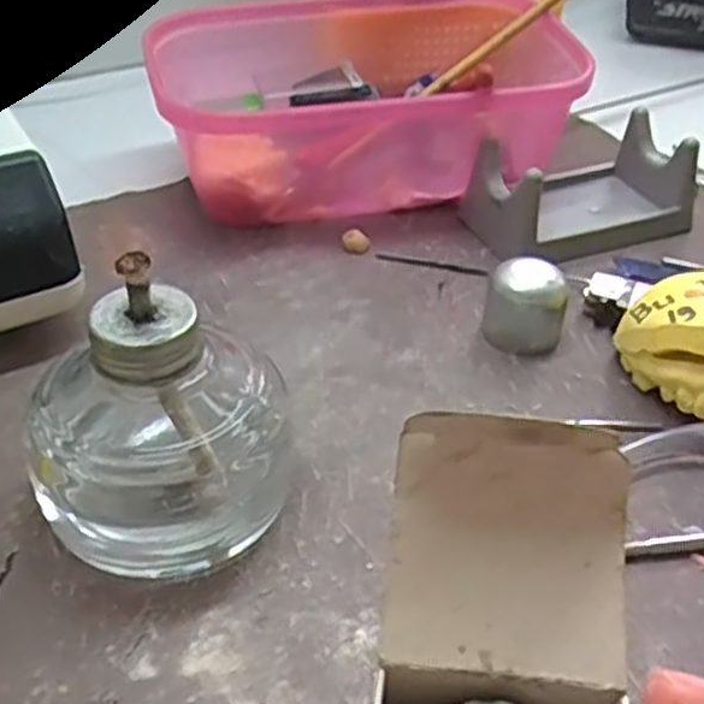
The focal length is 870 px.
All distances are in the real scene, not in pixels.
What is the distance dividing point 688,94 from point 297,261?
30.8 centimetres

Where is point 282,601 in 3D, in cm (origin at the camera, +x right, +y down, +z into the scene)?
(-1.9, 6.9, 24.1)

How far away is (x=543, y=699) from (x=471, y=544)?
0.04m

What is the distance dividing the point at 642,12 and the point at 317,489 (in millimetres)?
469

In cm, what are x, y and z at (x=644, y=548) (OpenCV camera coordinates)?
(8.6, 5.8, 25.5)

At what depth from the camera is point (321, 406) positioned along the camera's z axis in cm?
30.5

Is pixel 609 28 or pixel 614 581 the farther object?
pixel 609 28

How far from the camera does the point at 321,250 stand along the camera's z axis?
1.255 feet

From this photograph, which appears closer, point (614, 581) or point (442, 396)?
point (614, 581)

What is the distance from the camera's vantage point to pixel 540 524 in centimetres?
19.7

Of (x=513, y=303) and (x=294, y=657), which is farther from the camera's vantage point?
(x=513, y=303)

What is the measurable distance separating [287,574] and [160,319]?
0.08 meters

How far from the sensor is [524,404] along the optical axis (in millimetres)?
306

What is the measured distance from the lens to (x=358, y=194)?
0.41 metres

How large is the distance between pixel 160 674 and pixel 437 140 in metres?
0.30

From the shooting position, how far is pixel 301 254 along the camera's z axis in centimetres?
38.1

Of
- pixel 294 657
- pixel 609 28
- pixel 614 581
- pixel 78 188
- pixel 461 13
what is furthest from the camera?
pixel 609 28

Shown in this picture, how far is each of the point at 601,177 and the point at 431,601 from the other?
29.7cm

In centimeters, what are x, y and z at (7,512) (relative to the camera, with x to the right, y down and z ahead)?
(-10.5, 4.9, 26.5)

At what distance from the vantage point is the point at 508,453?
198 mm

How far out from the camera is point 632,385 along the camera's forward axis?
1.031ft

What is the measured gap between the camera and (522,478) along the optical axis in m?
0.20

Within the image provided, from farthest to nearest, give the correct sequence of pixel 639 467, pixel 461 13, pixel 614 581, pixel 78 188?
pixel 78 188 > pixel 461 13 > pixel 639 467 > pixel 614 581
